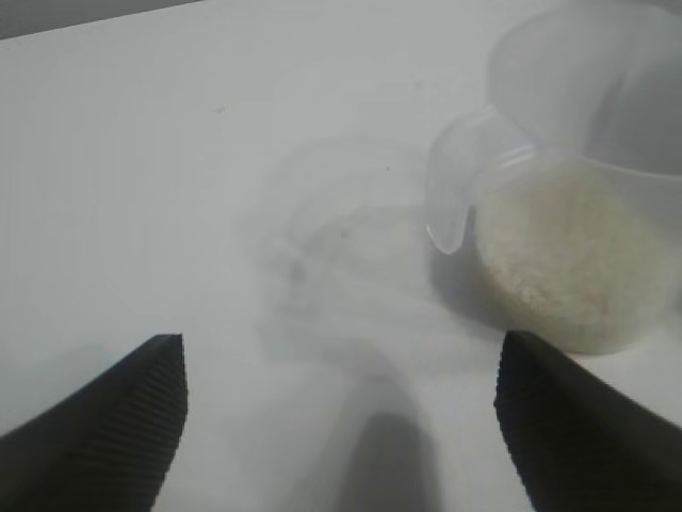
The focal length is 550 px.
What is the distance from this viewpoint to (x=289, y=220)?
22.3cm

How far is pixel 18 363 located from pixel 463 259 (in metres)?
0.158

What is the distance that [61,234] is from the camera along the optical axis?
9.01 inches

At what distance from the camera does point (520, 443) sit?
0.112 m

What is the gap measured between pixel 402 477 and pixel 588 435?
81 millimetres

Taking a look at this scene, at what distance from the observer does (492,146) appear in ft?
0.784

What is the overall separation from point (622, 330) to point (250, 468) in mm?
120

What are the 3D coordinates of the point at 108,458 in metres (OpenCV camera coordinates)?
(-0.037, 0.034, 0.087)

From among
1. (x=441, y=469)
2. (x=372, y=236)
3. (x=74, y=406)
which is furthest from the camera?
(x=372, y=236)

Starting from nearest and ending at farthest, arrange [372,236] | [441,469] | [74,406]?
[74,406]
[441,469]
[372,236]

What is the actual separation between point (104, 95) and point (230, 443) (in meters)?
0.214

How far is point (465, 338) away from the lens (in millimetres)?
179

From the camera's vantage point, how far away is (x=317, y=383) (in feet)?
0.572

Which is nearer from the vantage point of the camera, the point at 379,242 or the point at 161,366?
the point at 161,366

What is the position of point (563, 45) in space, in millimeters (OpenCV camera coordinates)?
(105, -96, 271)

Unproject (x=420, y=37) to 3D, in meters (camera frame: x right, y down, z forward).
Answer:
(0.040, -0.113, 0.306)

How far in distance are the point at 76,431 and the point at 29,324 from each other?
0.457 ft

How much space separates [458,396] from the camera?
0.548 feet

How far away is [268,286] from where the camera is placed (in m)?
0.202

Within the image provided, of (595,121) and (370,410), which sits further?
(595,121)

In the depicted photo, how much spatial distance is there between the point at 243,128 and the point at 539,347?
0.195 meters

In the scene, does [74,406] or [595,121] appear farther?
[595,121]

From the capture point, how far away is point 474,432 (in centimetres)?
16.0
